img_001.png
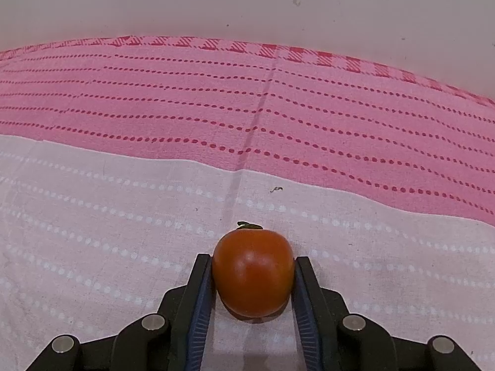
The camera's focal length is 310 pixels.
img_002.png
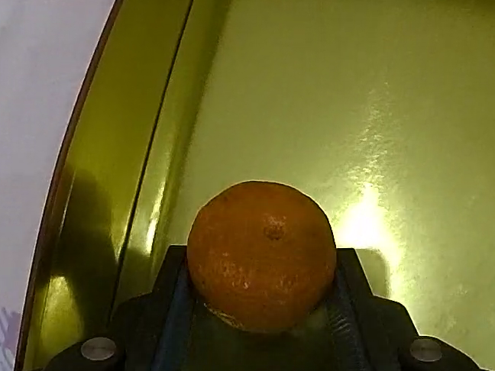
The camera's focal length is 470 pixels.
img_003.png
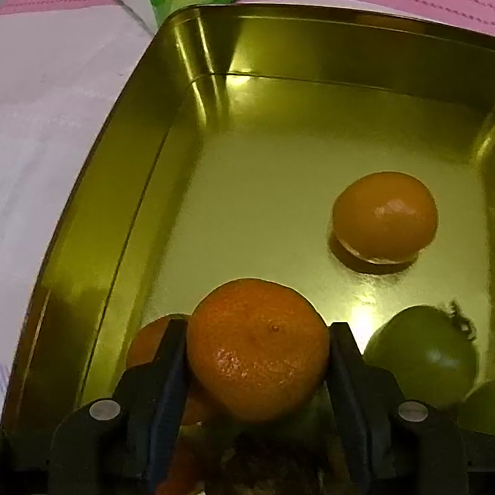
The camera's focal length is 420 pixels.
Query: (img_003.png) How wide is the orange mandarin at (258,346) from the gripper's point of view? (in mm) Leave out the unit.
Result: 36
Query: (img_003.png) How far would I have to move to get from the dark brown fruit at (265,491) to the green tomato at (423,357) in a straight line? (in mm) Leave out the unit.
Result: 63
